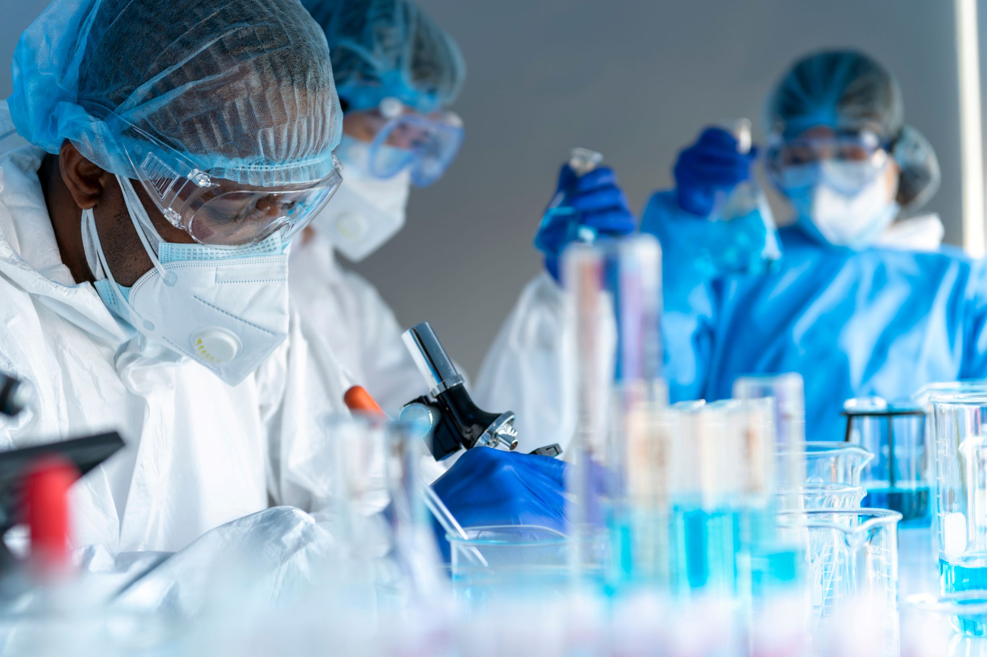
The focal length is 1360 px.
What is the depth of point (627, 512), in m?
0.54
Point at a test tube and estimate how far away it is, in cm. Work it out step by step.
Pixel: (613, 380)
Endpoints: (610, 573), (619, 241)
Size in the image = √((619 - 610)² + (573 - 241)²) = 332 px
True size ≈ 13.0 cm
Distance = focal length × true size / size in the image = 1360 × 13.0 / 332 = 53.3 cm
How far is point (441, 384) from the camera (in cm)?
77.5
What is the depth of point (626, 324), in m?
0.53
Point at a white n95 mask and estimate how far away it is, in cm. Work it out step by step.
Pixel: (202, 295)
Endpoints: (84, 241), (285, 334)
Size in the image = √((285 - 84)² + (334 - 241)²) = 221 px
True size ≈ 14.0 cm
Distance = focal length × true size / size in the image = 1360 × 14.0 / 221 = 86.2 cm
